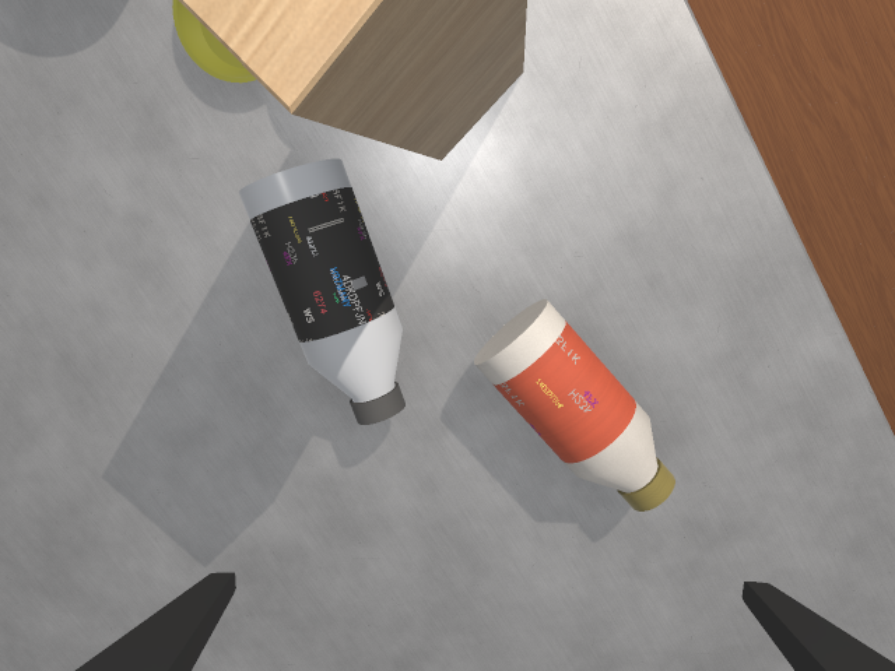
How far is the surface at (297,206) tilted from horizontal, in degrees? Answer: about 16°
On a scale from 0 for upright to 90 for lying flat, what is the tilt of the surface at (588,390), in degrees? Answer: about 58°
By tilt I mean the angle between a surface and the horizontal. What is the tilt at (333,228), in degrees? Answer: about 43°
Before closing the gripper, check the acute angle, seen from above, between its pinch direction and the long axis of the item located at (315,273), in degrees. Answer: about 70°
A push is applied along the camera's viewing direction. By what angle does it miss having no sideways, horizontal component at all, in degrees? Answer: about 17°
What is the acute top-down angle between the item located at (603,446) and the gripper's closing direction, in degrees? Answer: about 47°
